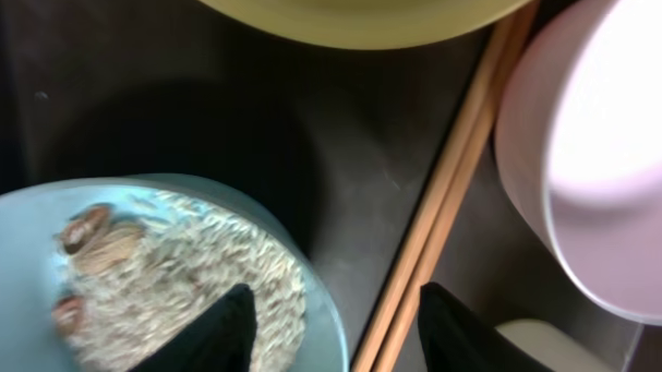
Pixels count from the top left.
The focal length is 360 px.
(1) Is the light blue bowl at (x=25, y=264) less than 0.18m from the gripper's fingertips?
Solution: Yes
(2) Tell me which way, left or right, the TCP should go for the tray at (x=201, y=100).
Solution: Left
(3) Still short of the tray at (x=201, y=100) after the jaws advance 0.022m straight ahead?
Solution: Yes
(4) wrist cam says up or down from the gripper axis for the tray at (x=201, y=100)?
Solution: Up
